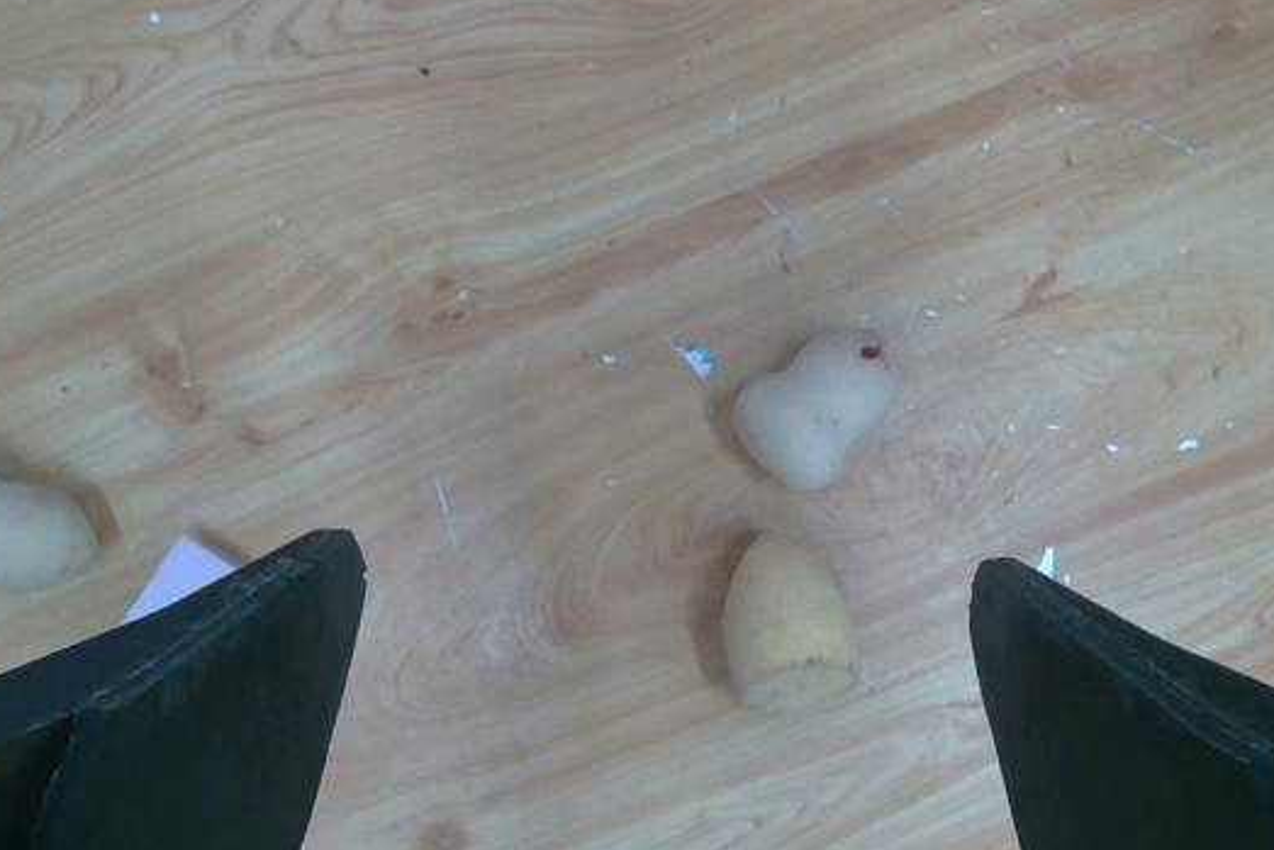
how wide is the pale beige sponge @ column 790, row 636, more than 2 cm? True or false? -> True
Range to the pale beige sponge @ column 790, row 636? -> Around 30.2 cm
